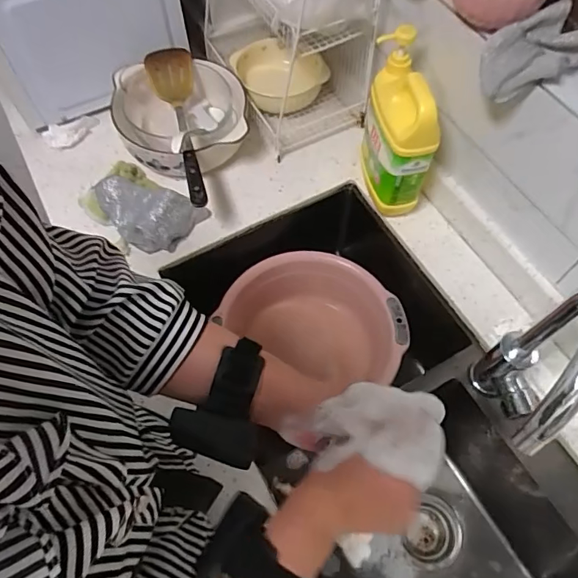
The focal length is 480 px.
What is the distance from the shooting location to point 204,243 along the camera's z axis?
781 mm

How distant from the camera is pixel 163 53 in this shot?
84.2 cm

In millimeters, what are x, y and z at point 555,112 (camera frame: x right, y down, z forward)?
(306, -203, 555)

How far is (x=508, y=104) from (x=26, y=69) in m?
0.73

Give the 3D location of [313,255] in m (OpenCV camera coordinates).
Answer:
(0.045, -0.060, 0.872)

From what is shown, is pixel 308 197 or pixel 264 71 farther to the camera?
pixel 264 71

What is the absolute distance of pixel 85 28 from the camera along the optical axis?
0.80 m

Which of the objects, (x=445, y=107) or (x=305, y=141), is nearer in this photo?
(x=445, y=107)

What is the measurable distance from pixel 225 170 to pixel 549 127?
0.51 metres

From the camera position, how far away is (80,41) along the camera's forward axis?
81.4 centimetres

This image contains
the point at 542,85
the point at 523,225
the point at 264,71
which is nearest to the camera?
the point at 542,85

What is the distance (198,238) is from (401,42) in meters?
0.41

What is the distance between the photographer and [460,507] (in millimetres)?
814

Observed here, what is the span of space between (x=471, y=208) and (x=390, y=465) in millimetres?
498

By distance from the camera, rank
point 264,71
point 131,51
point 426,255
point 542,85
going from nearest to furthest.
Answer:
point 542,85
point 426,255
point 131,51
point 264,71

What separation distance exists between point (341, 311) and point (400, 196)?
271 millimetres

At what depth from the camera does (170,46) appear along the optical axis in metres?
0.86

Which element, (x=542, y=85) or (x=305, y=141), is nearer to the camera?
(x=542, y=85)

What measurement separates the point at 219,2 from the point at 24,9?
13.79 inches

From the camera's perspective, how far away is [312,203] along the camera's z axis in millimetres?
832

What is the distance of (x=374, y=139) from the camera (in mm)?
710

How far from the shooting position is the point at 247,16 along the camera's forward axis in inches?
36.25

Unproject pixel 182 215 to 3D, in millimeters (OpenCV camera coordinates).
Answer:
(-166, -115, 757)
